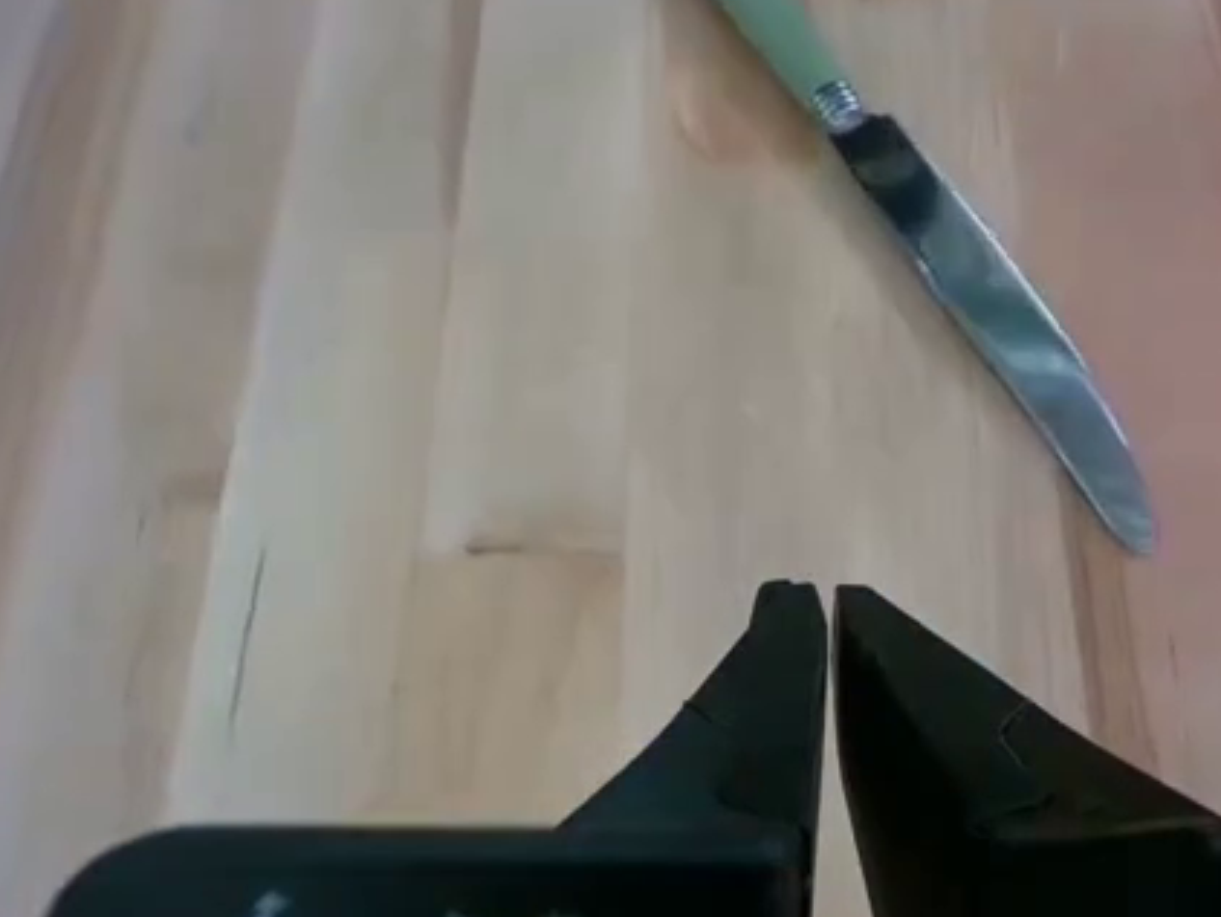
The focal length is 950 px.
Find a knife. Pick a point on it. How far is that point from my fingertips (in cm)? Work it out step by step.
Where the fingertips would meet: pixel (844, 634), depth: about 10.9 cm
Knife: pixel (959, 250), depth: about 20.6 cm
Forward = object depth - fingertip depth = 20.6 - 10.9 = 9.7 cm
Right of the fingertips: about 3.5 cm
Down from the fingertips: about -6.7 cm
Distance = sqrt(forward^2 + right^2 + down^2) = sqrt(9.7^2 + 3.5^2 + (-6.7)^2) = 12.3 cm
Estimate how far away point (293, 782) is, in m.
0.181
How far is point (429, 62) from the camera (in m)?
0.242
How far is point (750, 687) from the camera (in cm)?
7.8
